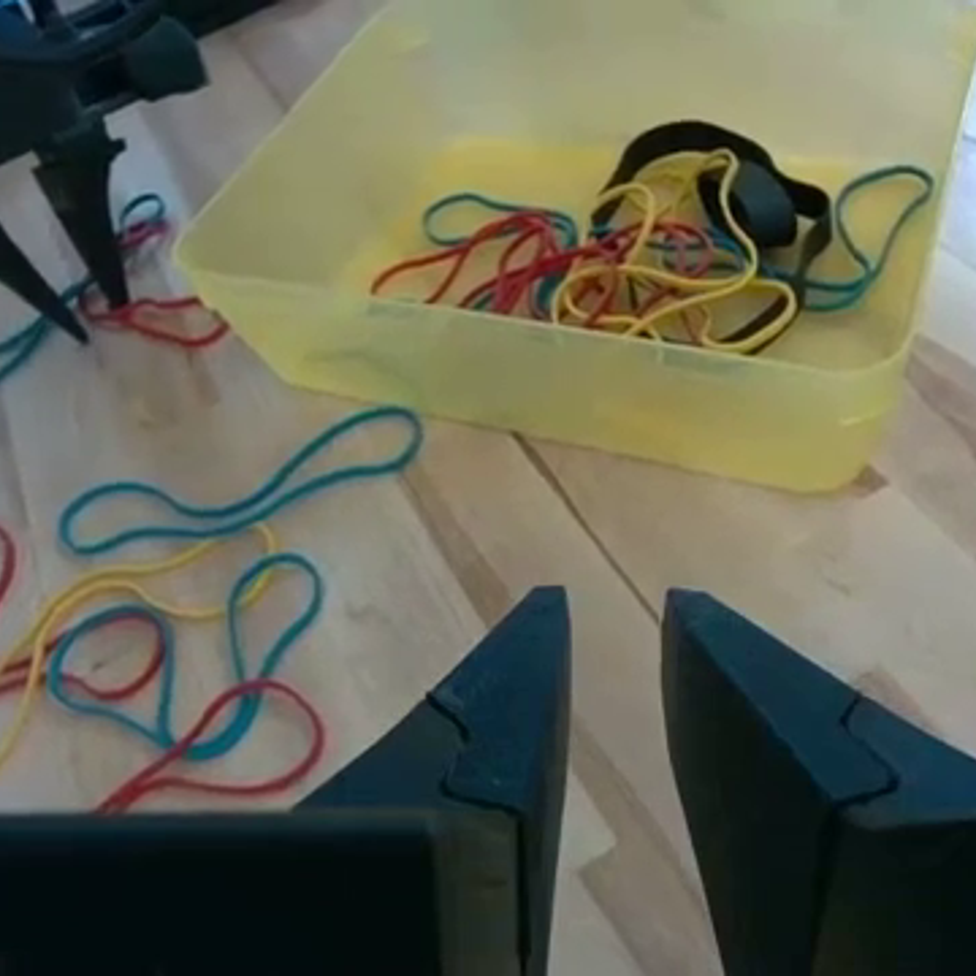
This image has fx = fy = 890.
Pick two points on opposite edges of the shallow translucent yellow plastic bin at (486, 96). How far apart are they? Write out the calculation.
True span ≈ 25.6 cm
Edges: (287, 122), (929, 257)
Span in the image = √((929 − 287)² + (257 − 122)²) = 656 px
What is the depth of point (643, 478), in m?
0.299
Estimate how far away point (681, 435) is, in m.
0.279
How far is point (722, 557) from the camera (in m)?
0.275
